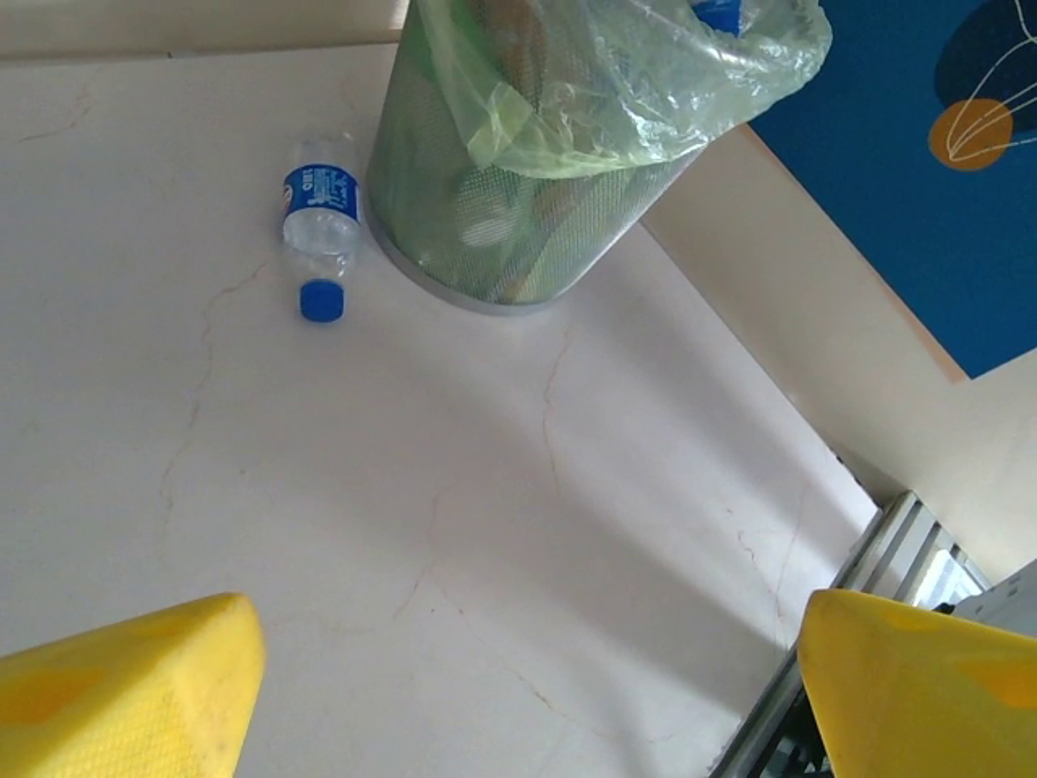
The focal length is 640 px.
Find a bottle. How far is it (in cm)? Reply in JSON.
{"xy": [321, 198], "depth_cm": 46.0}
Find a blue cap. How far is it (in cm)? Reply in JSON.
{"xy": [321, 299], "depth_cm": 45.0}
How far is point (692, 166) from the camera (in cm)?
74.1
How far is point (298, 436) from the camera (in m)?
0.421
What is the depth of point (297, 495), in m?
0.402
